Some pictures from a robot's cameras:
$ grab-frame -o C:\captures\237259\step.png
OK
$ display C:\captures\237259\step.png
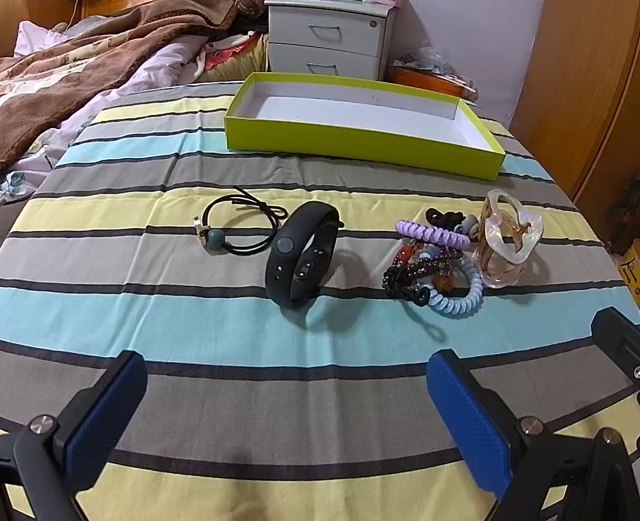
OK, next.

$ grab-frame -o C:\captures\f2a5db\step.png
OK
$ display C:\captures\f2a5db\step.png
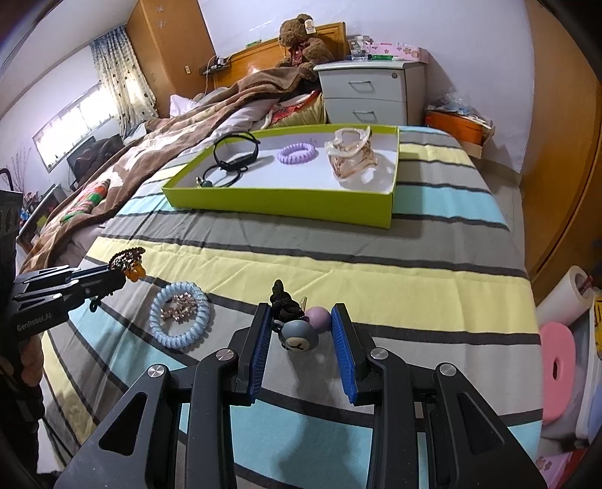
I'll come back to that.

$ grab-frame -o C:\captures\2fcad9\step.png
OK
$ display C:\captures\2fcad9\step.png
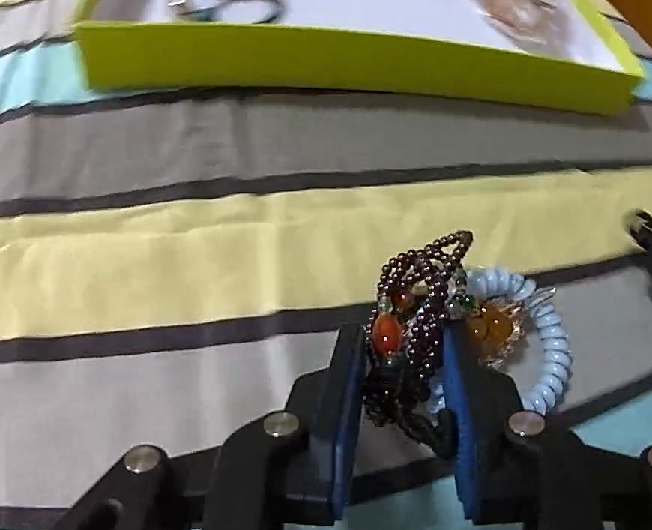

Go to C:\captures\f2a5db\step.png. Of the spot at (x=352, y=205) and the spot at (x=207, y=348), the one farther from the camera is the spot at (x=352, y=205).
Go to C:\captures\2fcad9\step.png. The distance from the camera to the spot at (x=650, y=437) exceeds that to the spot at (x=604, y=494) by 70 mm.
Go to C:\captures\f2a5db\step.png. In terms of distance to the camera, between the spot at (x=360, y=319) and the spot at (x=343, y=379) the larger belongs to the spot at (x=360, y=319).
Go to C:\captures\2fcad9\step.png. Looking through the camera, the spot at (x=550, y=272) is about 159 mm away.
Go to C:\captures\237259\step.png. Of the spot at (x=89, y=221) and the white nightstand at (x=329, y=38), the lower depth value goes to the spot at (x=89, y=221).
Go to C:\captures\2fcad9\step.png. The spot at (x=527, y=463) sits 69 mm from the camera.
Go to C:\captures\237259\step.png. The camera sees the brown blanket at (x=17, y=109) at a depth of 454 mm.
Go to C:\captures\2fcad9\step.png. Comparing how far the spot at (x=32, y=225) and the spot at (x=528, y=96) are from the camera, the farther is the spot at (x=528, y=96).
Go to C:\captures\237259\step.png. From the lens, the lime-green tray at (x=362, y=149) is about 293 mm away.
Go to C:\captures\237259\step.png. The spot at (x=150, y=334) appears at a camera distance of 167 mm.
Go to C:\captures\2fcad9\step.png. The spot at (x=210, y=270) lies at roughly 144 mm from the camera.
